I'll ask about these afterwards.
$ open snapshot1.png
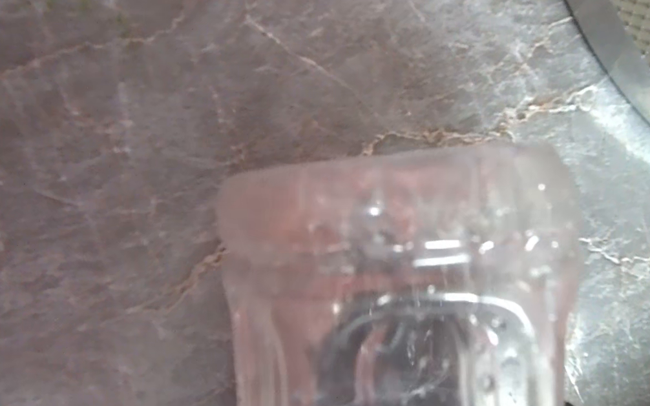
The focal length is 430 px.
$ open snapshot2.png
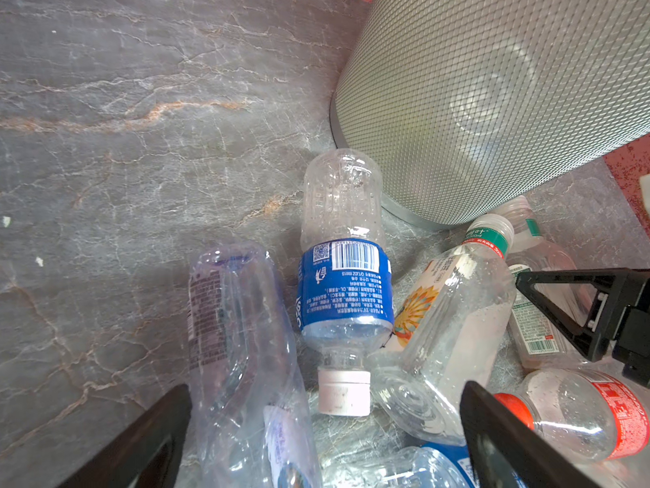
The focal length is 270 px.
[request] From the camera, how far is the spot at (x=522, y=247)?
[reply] 11.0 inches
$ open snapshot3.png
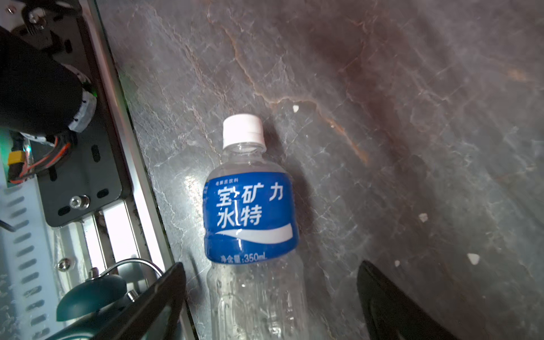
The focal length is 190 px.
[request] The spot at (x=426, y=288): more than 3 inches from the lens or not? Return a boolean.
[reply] True
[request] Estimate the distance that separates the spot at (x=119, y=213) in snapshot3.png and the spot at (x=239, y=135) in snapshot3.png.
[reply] 5.2 inches
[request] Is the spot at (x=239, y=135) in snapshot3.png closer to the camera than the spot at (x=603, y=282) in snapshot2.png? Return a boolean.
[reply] True
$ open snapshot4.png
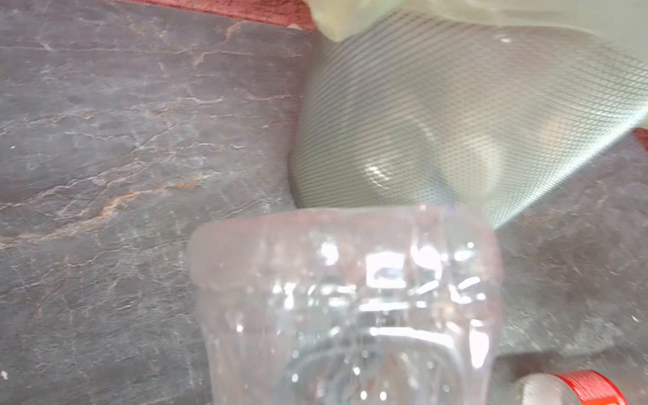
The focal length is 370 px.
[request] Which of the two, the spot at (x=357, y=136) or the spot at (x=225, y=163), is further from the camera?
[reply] The spot at (x=225, y=163)
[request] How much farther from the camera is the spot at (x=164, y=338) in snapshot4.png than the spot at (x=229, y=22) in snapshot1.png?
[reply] 6.2 inches
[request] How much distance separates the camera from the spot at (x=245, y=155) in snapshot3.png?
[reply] 5.2 inches
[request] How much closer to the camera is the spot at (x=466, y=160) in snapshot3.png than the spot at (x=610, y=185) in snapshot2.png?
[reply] 14.4 inches
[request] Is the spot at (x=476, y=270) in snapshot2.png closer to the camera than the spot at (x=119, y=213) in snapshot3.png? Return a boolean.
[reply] False
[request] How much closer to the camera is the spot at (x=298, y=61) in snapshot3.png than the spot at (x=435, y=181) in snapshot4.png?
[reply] 2.5 inches
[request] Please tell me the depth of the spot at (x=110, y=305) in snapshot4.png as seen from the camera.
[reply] 10.7 inches
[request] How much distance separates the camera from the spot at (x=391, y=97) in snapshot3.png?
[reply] 7.2 inches
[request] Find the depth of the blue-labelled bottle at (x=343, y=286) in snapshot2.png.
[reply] 6.2 inches
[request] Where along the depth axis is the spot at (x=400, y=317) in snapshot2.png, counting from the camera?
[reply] 7.7 inches
